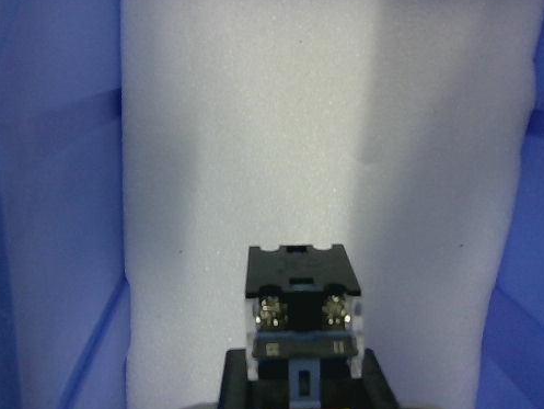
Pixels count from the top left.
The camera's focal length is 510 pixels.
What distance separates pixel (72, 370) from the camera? approximately 15.9 centimeters
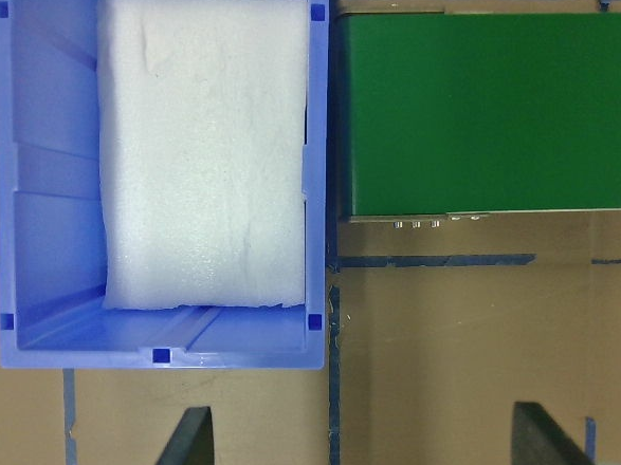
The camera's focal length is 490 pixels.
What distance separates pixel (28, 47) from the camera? approximately 32.0 centimeters
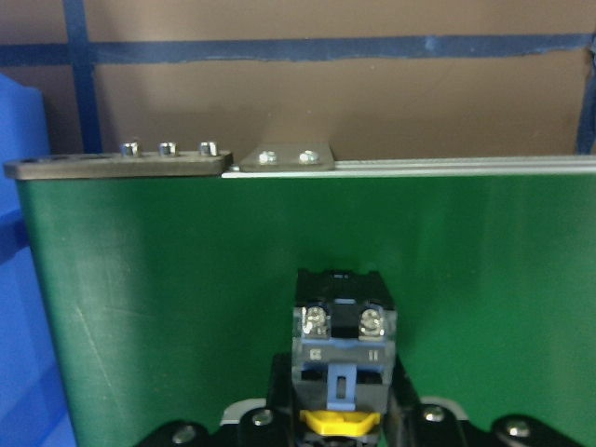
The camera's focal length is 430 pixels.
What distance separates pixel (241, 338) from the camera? approximately 16.8 centimeters
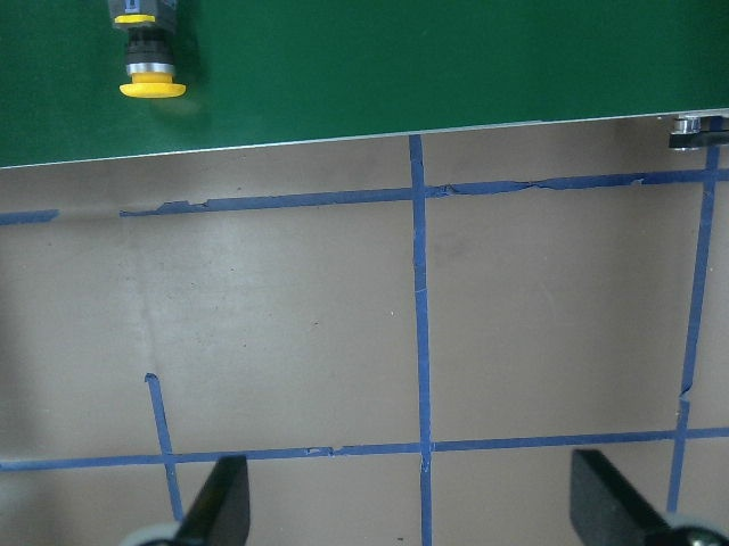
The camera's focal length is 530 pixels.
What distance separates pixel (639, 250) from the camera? approximately 44.8 centimeters
